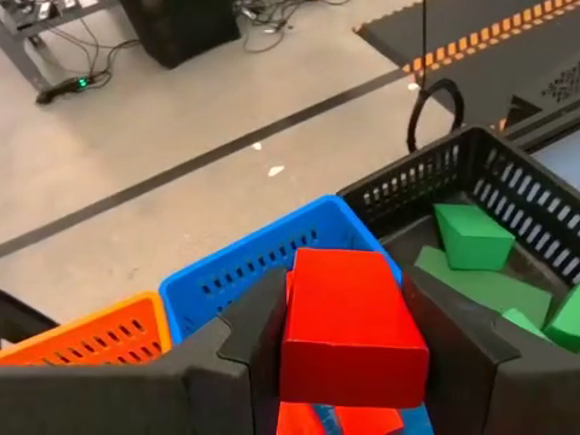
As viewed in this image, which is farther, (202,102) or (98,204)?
(202,102)

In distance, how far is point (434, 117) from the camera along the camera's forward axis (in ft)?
4.736

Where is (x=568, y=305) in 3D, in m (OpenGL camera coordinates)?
(0.140, -0.044, -0.187)

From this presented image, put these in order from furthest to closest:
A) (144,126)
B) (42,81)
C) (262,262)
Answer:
1. (42,81)
2. (144,126)
3. (262,262)

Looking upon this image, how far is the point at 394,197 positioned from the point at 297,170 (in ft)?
4.011

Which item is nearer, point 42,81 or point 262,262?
point 262,262

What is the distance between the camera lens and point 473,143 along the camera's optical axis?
25.0 centimetres

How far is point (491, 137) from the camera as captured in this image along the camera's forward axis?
242 millimetres

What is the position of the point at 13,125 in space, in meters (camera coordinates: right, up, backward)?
(-1.413, 0.474, -2.067)

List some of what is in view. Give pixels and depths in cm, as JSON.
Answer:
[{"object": "orange tray", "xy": [102, 341], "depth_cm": 21.4}, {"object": "blue tray", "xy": [265, 256], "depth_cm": 22.7}, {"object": "black tray", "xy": [526, 198], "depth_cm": 23.2}, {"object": "red block", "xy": [351, 317], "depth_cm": 9.0}]

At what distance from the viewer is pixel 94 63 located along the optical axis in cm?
231.1

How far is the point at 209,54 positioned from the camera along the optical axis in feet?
6.861

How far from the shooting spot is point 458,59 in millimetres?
1602

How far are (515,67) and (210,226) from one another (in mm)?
1334

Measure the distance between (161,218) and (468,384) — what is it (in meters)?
1.482

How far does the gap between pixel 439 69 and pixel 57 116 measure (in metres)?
1.851

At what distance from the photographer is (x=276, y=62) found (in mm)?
1930

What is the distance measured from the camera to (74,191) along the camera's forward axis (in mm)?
1656
